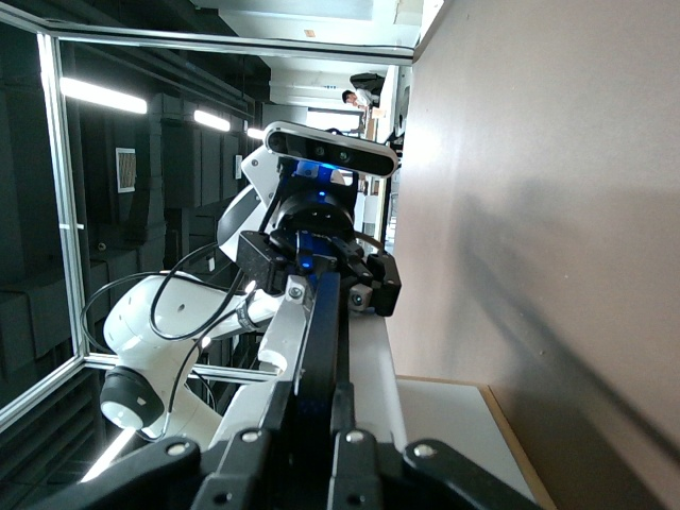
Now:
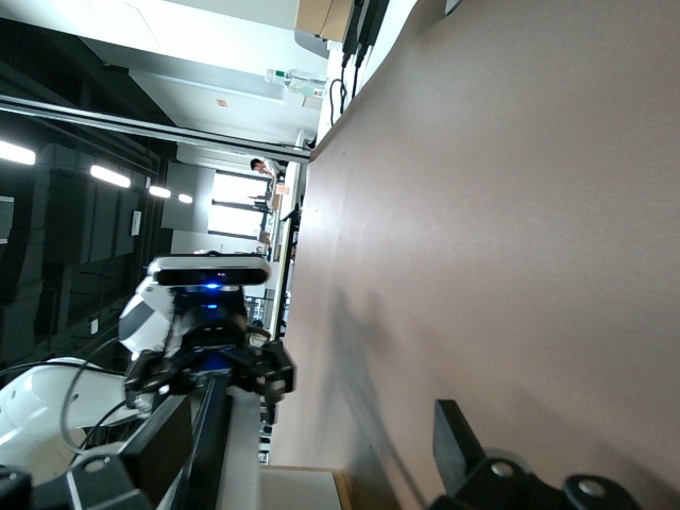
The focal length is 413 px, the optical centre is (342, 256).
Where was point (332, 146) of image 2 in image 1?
[448, 18]
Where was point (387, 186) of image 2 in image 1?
[562, 1]
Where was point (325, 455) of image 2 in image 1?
[460, 371]
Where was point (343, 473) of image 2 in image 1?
[492, 388]
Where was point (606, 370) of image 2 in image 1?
out of view
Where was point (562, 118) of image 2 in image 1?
out of view
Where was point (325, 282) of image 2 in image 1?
[448, 181]
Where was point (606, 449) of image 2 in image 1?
out of view
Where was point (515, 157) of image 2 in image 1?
out of view
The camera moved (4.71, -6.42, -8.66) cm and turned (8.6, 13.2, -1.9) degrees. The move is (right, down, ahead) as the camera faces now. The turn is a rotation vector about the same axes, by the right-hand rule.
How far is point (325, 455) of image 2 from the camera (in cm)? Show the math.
Match in image 1: (460, 371)
Lens distortion: small
Without the rotation = (460, 371) rotated by (-8.6, -13.2, 1.9) degrees = (360, 438)
Disparity in x = 360 - 325 = 35 px
Pixels from centre = 360 - 342 = 18 px
Depth = (focal length * move right - pixels from centre * move ahead) / disparity = (413 * 4.71 - 18 * (-8.66)) / 35 = (1945.23 - (-155.88)) / 35 = 2101.11 / 35 = 60.0 cm
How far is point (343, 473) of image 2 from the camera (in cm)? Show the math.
Match in image 1: (492, 388)
Lens distortion: small
Without the rotation = (492, 388) rotated by (-8.6, -13.2, 1.9) degrees = (391, 454)
Disparity in x = 391 - 343 = 48 px
Pixels from centre = 391 - 342 = 49 px
Depth = (focal length * move right - pixels from centre * move ahead) / disparity = (413 * 4.71 - 49 * (-8.66)) / 48 = (1945.23 - (-424.34)) / 48 = 2369.57 / 48 = 49.4 cm
